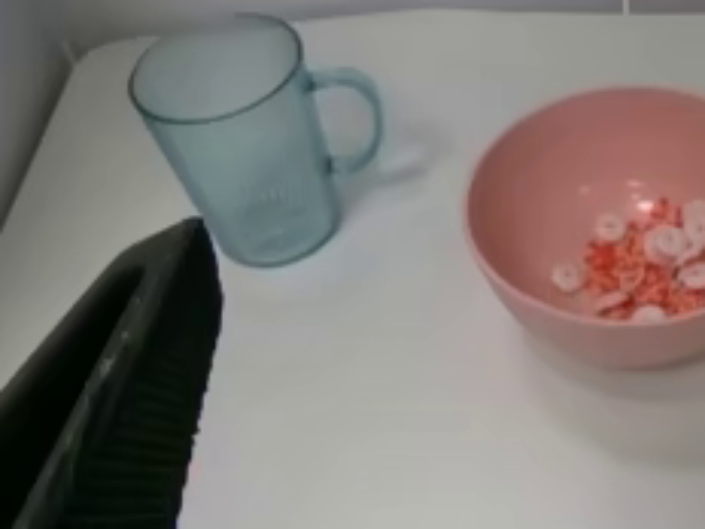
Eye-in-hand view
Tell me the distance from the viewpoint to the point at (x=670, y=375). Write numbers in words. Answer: forty-three centimetres
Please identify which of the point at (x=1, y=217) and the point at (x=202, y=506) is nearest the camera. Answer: the point at (x=202, y=506)
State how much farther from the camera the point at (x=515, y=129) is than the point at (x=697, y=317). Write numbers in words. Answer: nine centimetres
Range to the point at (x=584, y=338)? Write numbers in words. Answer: thirty-nine centimetres
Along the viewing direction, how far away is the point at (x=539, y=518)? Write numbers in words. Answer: forty centimetres
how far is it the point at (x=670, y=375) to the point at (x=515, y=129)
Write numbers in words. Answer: fourteen centimetres
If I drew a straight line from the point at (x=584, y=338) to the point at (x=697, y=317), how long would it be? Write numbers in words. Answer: five centimetres
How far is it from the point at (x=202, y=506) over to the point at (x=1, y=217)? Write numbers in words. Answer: twenty-six centimetres
